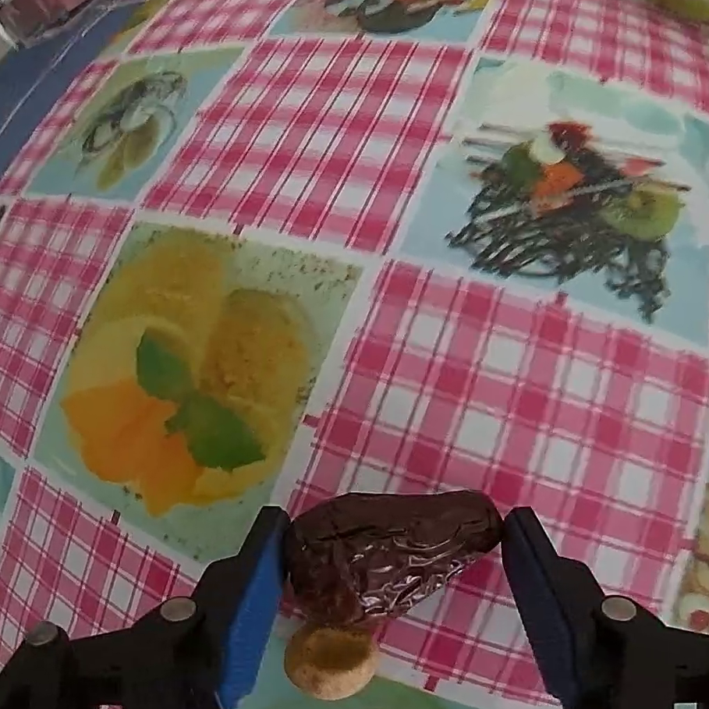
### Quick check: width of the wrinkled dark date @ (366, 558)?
2.8 centimetres

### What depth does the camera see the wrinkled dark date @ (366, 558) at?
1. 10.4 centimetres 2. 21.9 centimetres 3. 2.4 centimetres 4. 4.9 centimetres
1.

